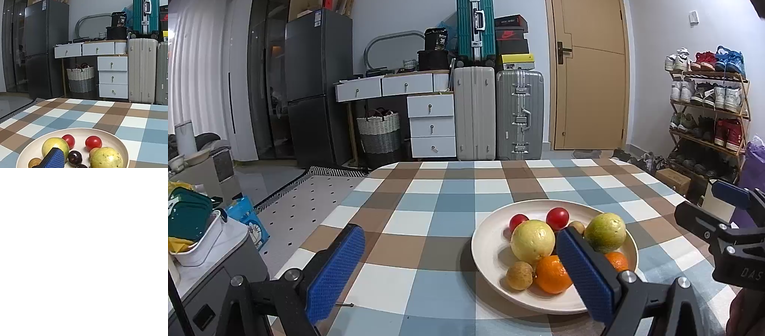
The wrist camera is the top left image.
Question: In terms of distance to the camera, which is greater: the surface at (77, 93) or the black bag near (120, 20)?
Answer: The surface at (77, 93) is farther.

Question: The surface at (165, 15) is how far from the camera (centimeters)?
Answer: That's 157.6 centimeters.

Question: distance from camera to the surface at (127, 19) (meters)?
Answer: Around 1.832 meters.

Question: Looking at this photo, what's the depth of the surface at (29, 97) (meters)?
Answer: 2.984 meters from the camera.

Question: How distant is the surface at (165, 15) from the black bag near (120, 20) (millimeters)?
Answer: About 548 millimeters, straight-line.

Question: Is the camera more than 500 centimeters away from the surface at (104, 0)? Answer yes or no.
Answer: no

